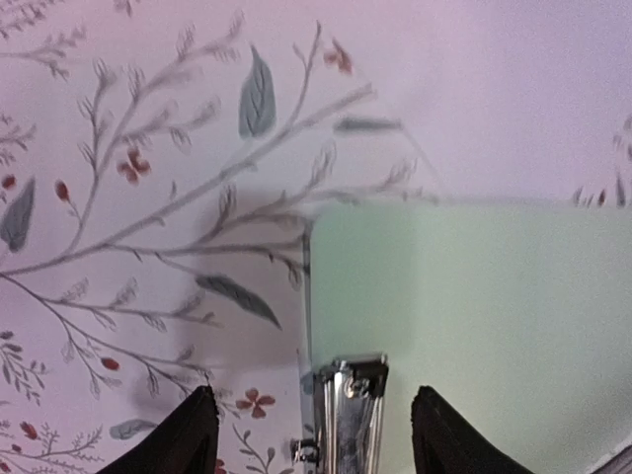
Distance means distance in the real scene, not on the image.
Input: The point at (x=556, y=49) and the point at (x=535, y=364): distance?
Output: 0.168 m.
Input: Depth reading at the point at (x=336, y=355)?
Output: 0.125 m.
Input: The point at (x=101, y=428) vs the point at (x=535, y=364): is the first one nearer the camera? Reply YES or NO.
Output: YES.
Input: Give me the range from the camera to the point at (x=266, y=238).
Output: 0.117 m.
